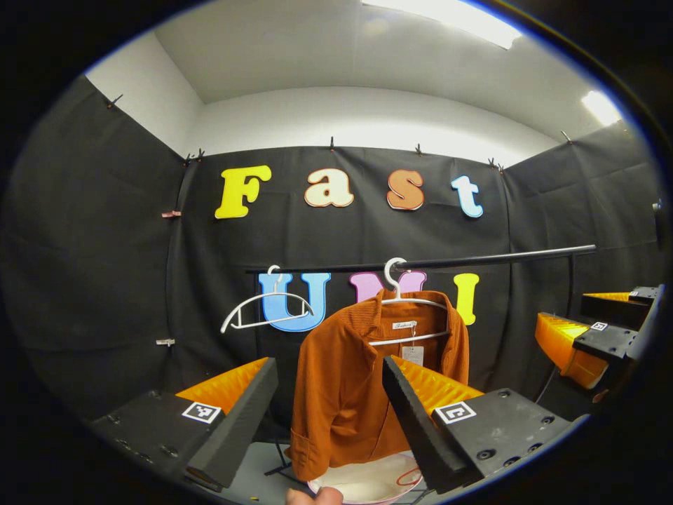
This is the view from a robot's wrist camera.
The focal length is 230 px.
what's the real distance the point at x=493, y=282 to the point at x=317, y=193 108.6 cm.
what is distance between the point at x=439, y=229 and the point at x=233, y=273 105.3 cm.
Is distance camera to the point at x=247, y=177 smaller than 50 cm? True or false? False.
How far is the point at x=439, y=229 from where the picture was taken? 106.7 cm.
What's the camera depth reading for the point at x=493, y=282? 99.0 cm.
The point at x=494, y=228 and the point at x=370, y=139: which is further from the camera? The point at x=370, y=139.
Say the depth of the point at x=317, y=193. 108.4 cm.
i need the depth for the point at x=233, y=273 97.0 cm.
